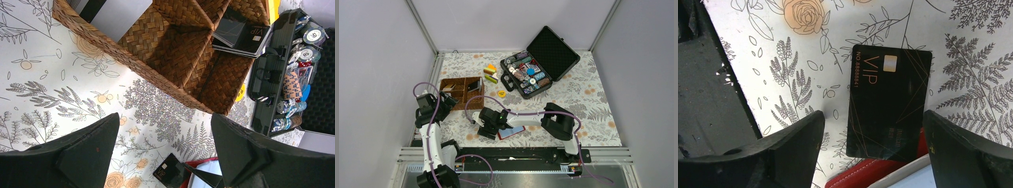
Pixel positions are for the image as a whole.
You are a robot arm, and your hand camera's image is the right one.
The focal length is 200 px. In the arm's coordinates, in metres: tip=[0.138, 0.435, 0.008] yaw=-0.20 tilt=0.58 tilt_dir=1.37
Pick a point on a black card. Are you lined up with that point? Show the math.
Black card: pixel (889, 105)
Spot straight below the gripper: (873, 113)
Error right in the picture ≈ 0.012 m
Error up in the picture ≈ 0.006 m
Picture right, in the arm's axes = (cos(yaw), sin(yaw)) = (cos(-0.20), sin(-0.20)) = (0.980, -0.199)
Picture up, in the arm's axes = (-sin(yaw), cos(yaw)) = (0.199, 0.980)
Move = error right · picture right + error up · picture up = 0.012 · (0.980, -0.199) + 0.006 · (0.199, 0.980) = (0.013, 0.003) m
Goal = tip + move = (0.138, 0.435) + (0.013, 0.003) = (0.151, 0.438) m
Distance to move = √(0.013² + 0.003²) = 0.013 m
Lined up (within 0.02 m)? 0.013 < 0.02, so yes
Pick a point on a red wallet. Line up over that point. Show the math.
Red wallet: pixel (861, 183)
Spot straight below the gripper: (873, 113)
Error right in the picture ≈ -0.011 m
Error up in the picture ≈ -0.063 m
Picture right, in the arm's axes = (cos(yaw), sin(yaw)) = (cos(-0.20), sin(-0.20)) = (0.980, -0.199)
Picture up, in the arm's axes = (-sin(yaw), cos(yaw)) = (0.199, 0.980)
Move = error right · picture right + error up · picture up = -0.011 · (0.980, -0.199) + (-0.063) · (0.199, 0.980) = (-0.023, -0.060) m
Goal = tip + move = (0.138, 0.435) + (-0.023, -0.060) = (0.115, 0.375) m
Distance to move = √((-0.023)² + (-0.060)²) = 0.064 m
Lined up already (within 0.02 m)? 0.064 ≥ 0.02, so no
